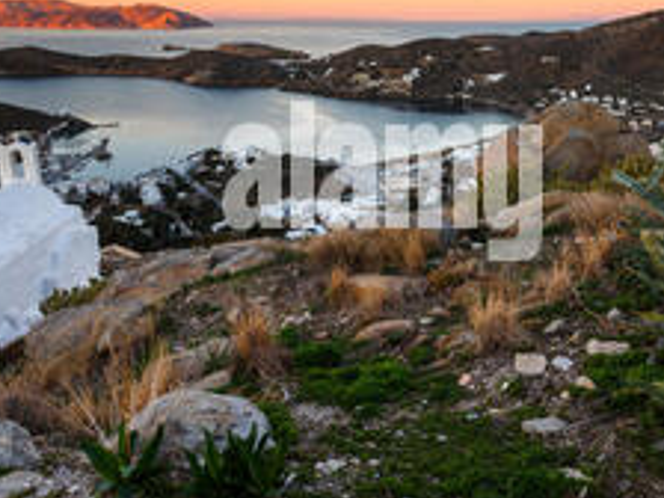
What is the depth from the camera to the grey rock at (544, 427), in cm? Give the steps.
Edges: (521, 428), (567, 424)
True size across the view ~ 20.7 cm
Apparent size = sqrt((567 - 521)**2 + (428 - 424)**2) = 46 px
Focal length ~ 610 px
Distance from the camera = focal length * true size / apparent size = 610 * 20.7 / 46 = 274.5 cm
